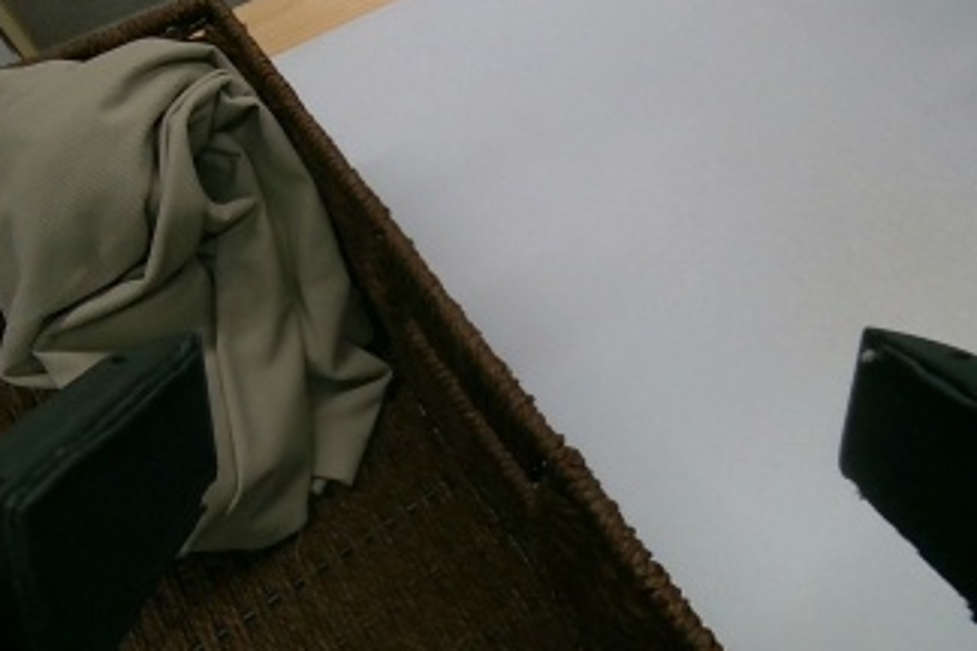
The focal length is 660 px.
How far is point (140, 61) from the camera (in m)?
0.209
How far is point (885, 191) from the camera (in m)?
0.349
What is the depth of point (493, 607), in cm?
24.7
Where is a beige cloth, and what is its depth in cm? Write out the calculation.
Location: (155, 224)
Opposite edges: (0, 357), (327, 226)
Apparent span = sqrt((327 - 0)^2 + (357 - 226)^2) = 352 px
Actual span: about 11.9 cm
Distance = focal length * actual span / apparent span = 660 * 11.9 / 352 = 22.3 cm
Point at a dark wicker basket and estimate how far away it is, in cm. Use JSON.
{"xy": [468, 565], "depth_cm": 25.5}
